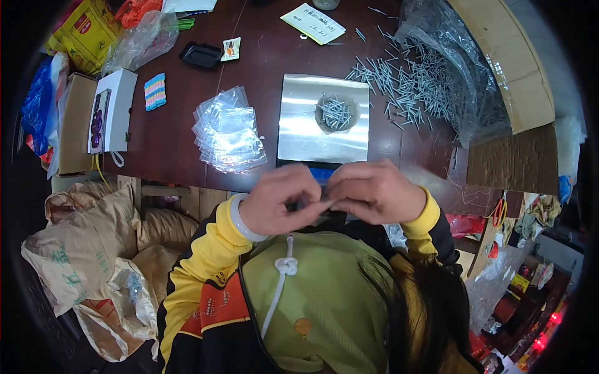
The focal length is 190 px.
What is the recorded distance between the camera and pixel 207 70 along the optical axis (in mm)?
334

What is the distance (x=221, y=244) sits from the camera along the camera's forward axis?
230 millimetres

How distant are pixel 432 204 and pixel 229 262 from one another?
304mm

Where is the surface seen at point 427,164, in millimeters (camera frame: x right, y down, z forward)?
(299, -49, 376)

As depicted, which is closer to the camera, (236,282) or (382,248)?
(236,282)

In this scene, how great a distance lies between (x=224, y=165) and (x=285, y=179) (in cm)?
21.6

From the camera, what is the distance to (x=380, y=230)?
457mm

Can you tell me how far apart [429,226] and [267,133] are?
31.7 cm

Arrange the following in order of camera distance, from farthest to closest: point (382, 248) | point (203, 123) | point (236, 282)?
point (382, 248), point (203, 123), point (236, 282)

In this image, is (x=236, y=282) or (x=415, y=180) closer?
(x=236, y=282)

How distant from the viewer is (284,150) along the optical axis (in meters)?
0.33

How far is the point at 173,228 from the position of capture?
2.098ft

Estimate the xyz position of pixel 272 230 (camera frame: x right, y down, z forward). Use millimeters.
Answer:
(-30, 50, 211)

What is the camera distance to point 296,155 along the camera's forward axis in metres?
0.33

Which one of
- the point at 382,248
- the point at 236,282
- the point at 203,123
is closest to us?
the point at 236,282

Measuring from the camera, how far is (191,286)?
243mm

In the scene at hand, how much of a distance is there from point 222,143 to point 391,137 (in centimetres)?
35.0

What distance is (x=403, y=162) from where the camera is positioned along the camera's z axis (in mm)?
374

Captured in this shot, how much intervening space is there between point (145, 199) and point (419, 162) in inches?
41.67

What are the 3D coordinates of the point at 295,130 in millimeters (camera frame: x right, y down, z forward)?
(-17, -224, 752)

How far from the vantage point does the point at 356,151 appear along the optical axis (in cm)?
33.1

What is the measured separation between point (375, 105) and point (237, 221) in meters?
0.34
